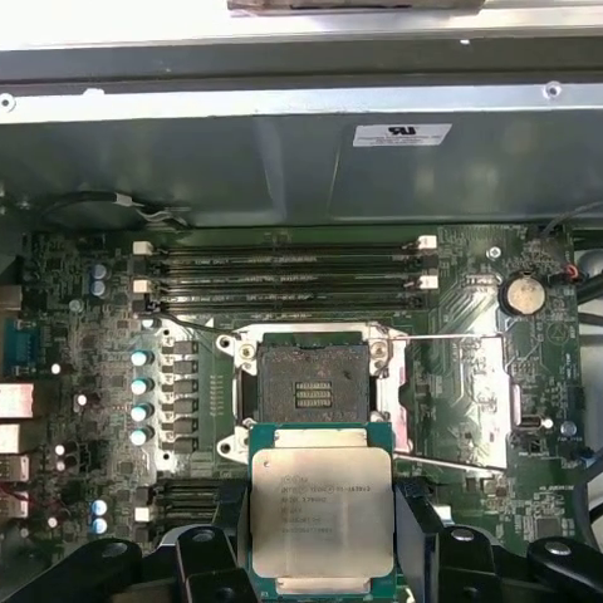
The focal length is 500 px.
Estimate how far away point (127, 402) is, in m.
0.267
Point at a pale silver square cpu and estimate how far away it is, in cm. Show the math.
Pixel: (322, 501)
Endpoints: (322, 449), (322, 577)
Size in the image = 577 - 449 = 128 px
True size ≈ 3.8 cm
Depth = focal length * true size / size in the image = 500 * 3.8 / 128 = 14.8 cm
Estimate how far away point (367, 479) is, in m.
0.152
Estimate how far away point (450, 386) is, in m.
0.264
